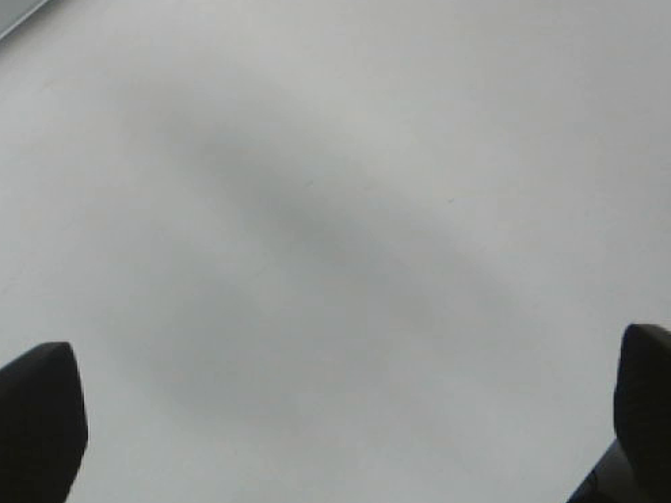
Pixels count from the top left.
How far away from the viewer does point (x=3, y=330) sit? 11.0 inches
From the camera, how far is point (x=561, y=201)? 11.7 inches
How far would I have to move to get from point (x=561, y=201) to point (x=603, y=284) in a straight line? 1.6 inches
Point (x=4, y=152) from point (x=576, y=10), distance? 10.6 inches
Estimate depth: point (x=4, y=152). 11.4 inches
What is the distance between the camera and point (x=153, y=350)? 11.0 inches
Could you tell me how far apart point (x=153, y=350) and point (x=254, y=304) really are? 1.7 inches
